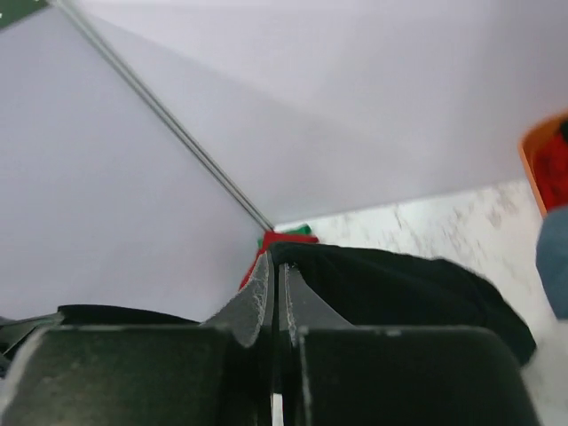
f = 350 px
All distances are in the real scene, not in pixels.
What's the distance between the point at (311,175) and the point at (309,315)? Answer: 98.7 centimetres
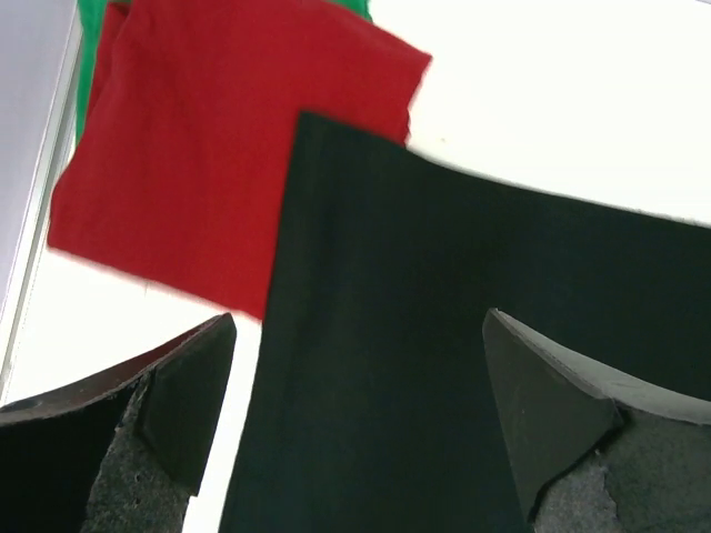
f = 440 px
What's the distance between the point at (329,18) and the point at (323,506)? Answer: 37.2 centimetres
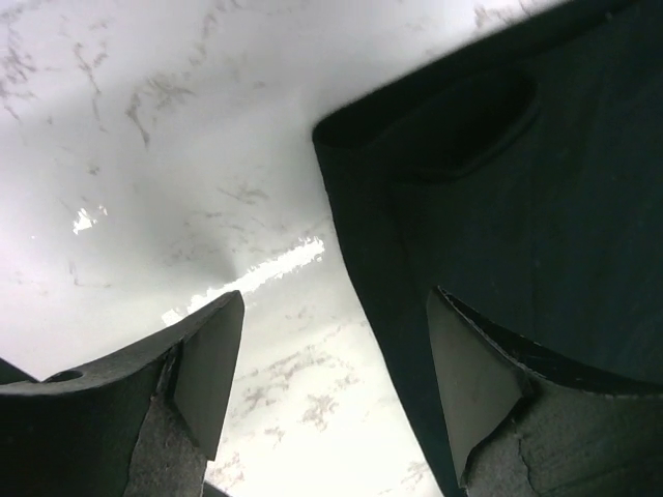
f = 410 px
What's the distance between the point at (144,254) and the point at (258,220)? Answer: 4.0 centimetres
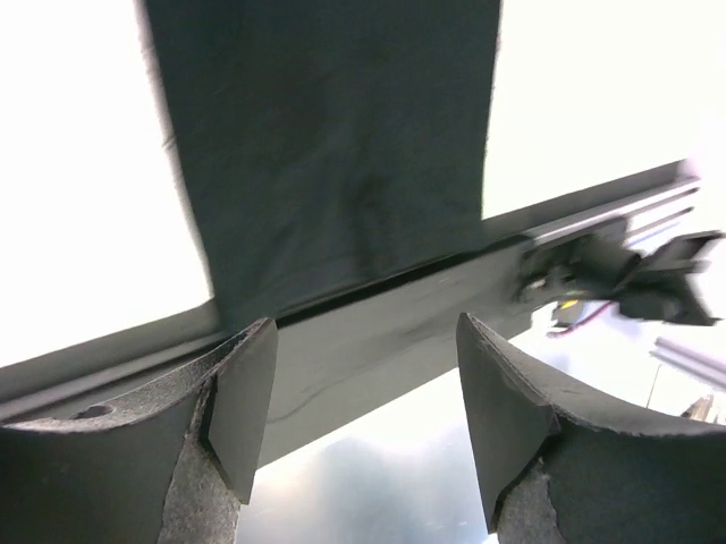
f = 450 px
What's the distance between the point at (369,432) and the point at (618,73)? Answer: 43.2 centimetres
